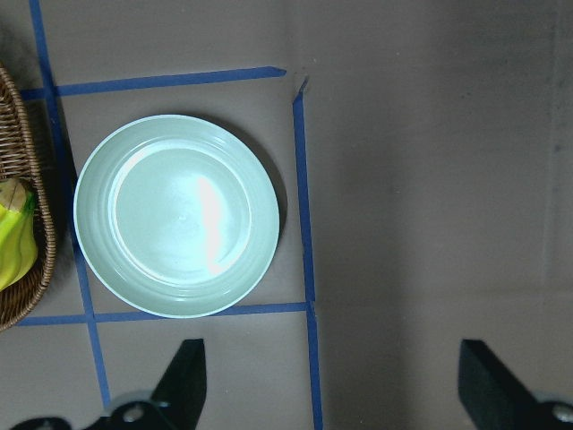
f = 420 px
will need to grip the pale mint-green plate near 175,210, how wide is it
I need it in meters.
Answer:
0.197
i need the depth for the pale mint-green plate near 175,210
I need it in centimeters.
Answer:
42.0
